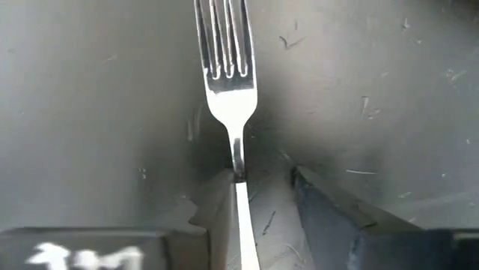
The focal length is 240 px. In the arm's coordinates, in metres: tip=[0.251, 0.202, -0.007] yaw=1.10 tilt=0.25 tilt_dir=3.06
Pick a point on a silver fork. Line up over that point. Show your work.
Silver fork: pixel (227, 71)
Spot straight below the gripper: (264, 175)
Offset right in the image ≈ -0.016 m
Offset up in the image ≈ 0.046 m
Image right, in the arm's axes = (cos(yaw), sin(yaw)) = (cos(1.10), sin(1.10)) = (0.454, 0.891)
Image up, in the arm's axes = (-sin(yaw), cos(yaw)) = (-0.891, 0.454)
Move = offset right * image right + offset up * image up = -0.016 * (0.454, 0.891) + 0.046 * (-0.891, 0.454) = (-0.048, 0.007) m
Goal = tip + move = (0.251, 0.202) + (-0.048, 0.007) = (0.203, 0.209) m
Distance to move = sqrt((-0.048)^2 + 0.007^2) = 0.049 m
Already lined up (within 0.02 m)? 0.049 >= 0.02, so no
